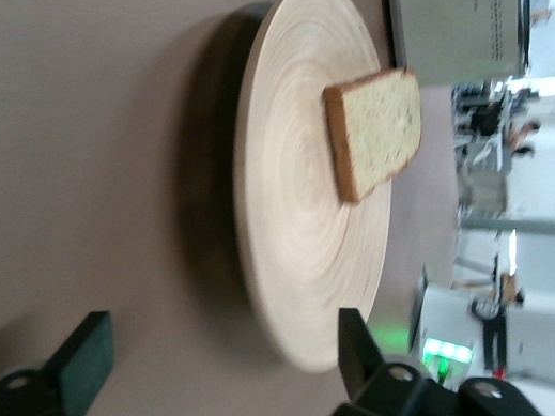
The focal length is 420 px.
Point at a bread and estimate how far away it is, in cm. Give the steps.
Pixel: (373, 110)
Endpoints: (368, 76), (384, 181)
Apparent span = √((384 − 368)² + (181 − 76)²) = 106 px
Physical span ≈ 10.5 cm
Distance from the camera = focal length × physical span / apparent span = 420 × 10.5 / 106 = 41.6 cm
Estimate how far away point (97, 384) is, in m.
0.139
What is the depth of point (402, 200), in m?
0.699
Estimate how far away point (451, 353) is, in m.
0.744
